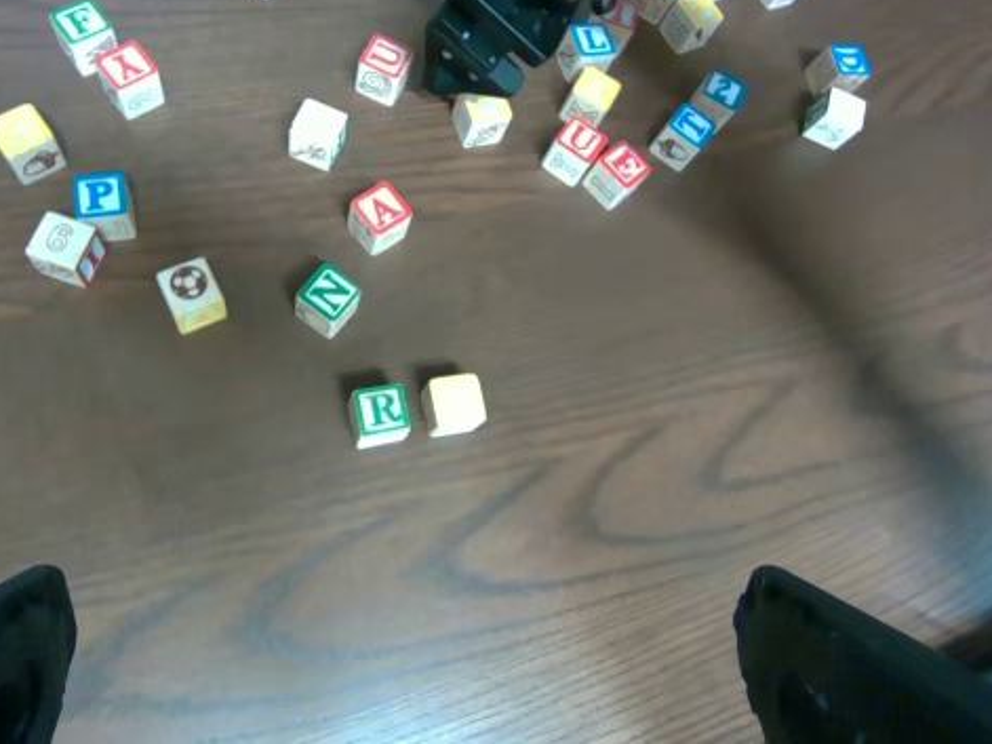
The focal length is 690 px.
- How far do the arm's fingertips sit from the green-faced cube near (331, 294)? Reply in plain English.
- Roughly 33.0 cm.
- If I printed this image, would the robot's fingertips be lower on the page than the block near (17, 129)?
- Yes.
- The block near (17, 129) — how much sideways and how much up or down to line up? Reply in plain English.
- Move the gripper 23.1 cm to the left and 1.9 cm up.
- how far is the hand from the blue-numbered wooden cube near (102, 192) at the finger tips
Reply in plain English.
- My estimate: 38.5 cm.
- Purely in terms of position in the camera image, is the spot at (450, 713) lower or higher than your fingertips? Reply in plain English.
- In the camera image, the spot at (450, 713) appears lower than the fingertips.
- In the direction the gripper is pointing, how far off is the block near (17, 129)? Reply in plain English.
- Around 36.2 cm forward.
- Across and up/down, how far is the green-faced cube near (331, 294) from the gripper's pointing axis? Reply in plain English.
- Aligning the claw with the green-faced cube near (331, 294) in gripper coordinates takes 4.0 cm to the left and 7.1 cm down.
